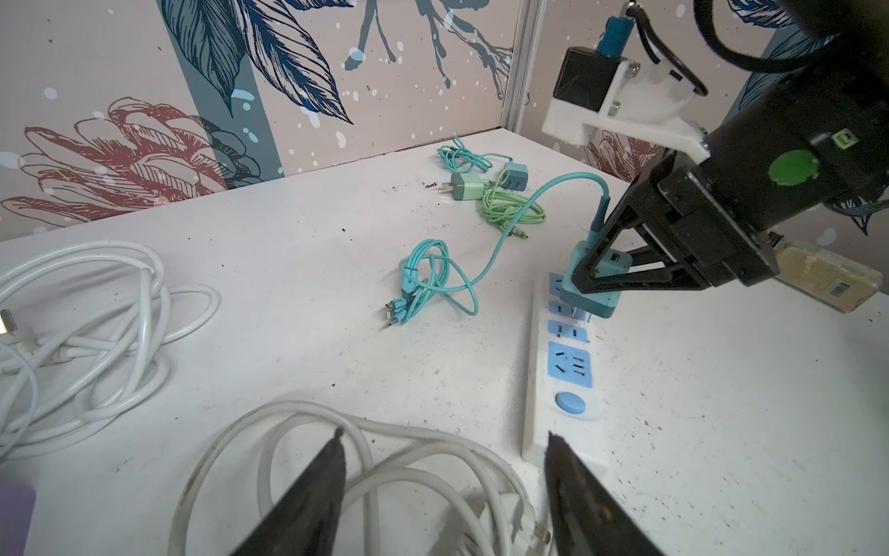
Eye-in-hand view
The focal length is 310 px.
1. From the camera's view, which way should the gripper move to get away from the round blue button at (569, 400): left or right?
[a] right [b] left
b
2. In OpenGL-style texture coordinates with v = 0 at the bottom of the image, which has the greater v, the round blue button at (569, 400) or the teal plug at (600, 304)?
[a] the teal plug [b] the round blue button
a
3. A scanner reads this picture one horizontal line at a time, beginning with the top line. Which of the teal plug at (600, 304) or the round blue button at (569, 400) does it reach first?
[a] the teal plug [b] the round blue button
a
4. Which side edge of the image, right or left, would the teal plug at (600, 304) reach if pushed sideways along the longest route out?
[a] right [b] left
b
